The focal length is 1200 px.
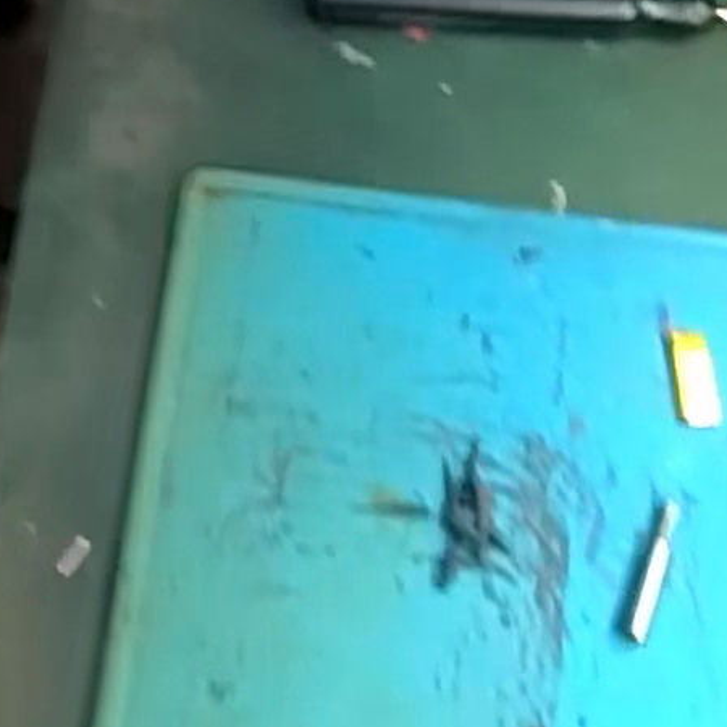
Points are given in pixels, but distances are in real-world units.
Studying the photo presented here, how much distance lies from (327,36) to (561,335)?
0.117 m

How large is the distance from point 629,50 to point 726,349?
10.0 cm

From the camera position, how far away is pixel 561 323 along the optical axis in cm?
34.3

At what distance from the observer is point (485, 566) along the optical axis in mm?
317

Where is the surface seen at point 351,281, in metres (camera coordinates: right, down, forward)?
(-0.004, -0.023, 0.340)

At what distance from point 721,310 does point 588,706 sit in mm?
117

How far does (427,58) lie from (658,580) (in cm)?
16.8

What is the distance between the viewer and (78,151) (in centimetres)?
34.6

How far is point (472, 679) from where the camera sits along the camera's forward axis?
30.8cm

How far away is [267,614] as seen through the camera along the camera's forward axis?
0.306 meters

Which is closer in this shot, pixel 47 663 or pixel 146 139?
pixel 47 663

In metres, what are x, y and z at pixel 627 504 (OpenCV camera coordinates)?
(0.068, 0.036, 0.328)

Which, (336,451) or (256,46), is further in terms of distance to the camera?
(256,46)

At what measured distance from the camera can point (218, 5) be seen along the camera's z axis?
0.367 m

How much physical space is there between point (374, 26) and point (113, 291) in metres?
0.118

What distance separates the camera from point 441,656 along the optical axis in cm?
30.8

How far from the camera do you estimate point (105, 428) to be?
1.049ft

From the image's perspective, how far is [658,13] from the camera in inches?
14.74

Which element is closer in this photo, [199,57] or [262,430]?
[262,430]

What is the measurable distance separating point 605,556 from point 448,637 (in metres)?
0.046

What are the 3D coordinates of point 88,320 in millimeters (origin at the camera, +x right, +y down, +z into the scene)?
(-77, -12, 331)
